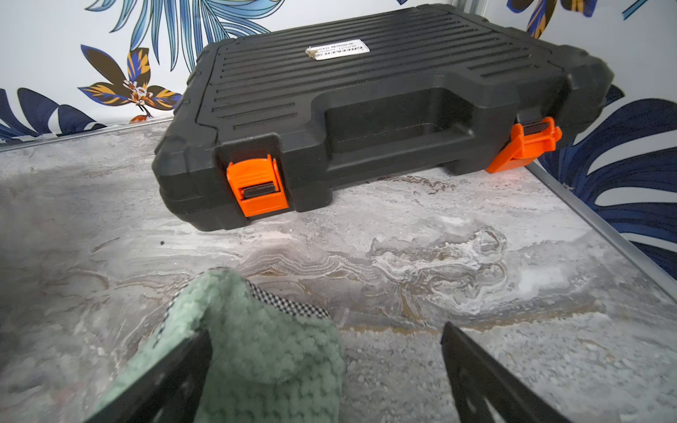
what depth is the spot at x=591, y=22 at
Report lengths in cm. Return JSON.
Answer:
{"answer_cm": 22.0}
Where along the depth axis is the spot at x=53, y=225, counting from the camera in cm? Return JSON.
Answer:
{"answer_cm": 23.8}
From where this photo was taken, how far away is the spot at x=56, y=71 in cm? Return JSON.
Answer:
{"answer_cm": 34.1}
What's the camera's distance to the spot at x=346, y=403 in cm? Return JSON.
Answer:
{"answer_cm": 12.8}
